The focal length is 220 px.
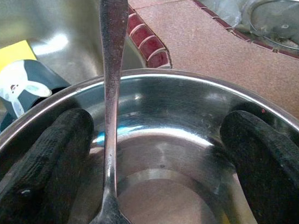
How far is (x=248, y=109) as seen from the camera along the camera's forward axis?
0.362 ft

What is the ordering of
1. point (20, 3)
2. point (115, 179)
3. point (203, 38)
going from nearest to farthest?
point (115, 179) < point (203, 38) < point (20, 3)

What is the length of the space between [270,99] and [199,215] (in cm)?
8.8

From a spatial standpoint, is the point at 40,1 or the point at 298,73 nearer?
the point at 298,73

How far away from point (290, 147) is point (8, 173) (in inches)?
3.42

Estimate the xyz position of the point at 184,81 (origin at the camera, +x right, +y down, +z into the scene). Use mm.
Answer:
(18, -16, 114)

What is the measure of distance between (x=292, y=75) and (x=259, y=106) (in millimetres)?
78

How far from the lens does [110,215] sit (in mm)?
84

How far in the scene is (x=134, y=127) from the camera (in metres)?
0.125

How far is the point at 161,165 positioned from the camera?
127 millimetres

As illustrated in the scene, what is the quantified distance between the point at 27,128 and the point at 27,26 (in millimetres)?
332

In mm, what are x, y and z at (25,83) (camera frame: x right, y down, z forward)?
(-151, -35, 256)

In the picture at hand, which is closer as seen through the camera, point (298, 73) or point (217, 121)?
point (217, 121)

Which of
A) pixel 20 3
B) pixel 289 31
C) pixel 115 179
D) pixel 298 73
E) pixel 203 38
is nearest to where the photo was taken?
pixel 115 179

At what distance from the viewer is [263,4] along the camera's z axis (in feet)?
1.473

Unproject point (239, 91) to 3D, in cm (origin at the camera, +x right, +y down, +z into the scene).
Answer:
(4.5, -1.0, 11.0)

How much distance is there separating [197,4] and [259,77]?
0.364ft

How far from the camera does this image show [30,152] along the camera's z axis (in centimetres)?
6.6

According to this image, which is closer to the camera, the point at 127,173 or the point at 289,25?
the point at 127,173

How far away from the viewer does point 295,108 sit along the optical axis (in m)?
0.143

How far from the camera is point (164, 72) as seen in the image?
114mm

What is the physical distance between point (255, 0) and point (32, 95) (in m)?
0.461

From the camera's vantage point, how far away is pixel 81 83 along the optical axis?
0.342 feet
